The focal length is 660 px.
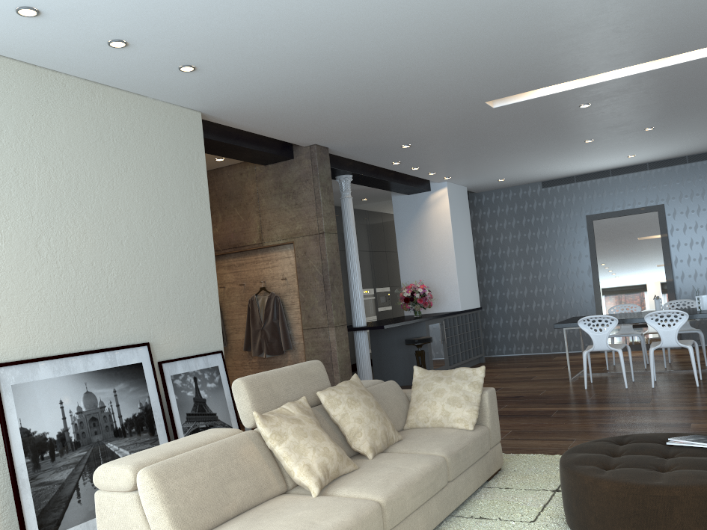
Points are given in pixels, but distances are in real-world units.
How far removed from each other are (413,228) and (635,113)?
4.24 meters

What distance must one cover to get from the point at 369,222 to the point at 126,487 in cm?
1047

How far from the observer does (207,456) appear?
2.97 m

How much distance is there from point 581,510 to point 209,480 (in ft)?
5.73

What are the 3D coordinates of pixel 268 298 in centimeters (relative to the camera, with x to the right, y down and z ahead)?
(-96, 38, 746)

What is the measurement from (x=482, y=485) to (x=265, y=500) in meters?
1.72

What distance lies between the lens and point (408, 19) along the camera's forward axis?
417 centimetres

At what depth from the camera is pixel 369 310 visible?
1258cm

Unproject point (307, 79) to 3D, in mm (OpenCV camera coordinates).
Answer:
(-349, -1417, 5075)

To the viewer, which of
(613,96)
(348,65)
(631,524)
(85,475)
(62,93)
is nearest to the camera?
(631,524)

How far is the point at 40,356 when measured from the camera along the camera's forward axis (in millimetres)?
4040

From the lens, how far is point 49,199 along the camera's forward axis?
166 inches

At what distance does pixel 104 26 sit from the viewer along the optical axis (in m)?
3.81

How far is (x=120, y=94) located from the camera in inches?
191

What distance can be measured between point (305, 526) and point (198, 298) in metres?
2.91

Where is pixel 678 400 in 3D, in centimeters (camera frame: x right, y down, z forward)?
(313, 130, 639)

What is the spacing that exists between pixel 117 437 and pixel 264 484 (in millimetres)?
1640

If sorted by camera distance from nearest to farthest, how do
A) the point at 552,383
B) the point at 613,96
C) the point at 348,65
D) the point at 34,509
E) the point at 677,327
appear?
the point at 34,509, the point at 348,65, the point at 613,96, the point at 677,327, the point at 552,383

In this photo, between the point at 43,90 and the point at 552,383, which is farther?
the point at 552,383

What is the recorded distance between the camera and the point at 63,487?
3.90 m

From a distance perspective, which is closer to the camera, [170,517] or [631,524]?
[170,517]

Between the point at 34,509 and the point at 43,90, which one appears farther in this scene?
the point at 43,90

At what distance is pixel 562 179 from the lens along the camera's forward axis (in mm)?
11432
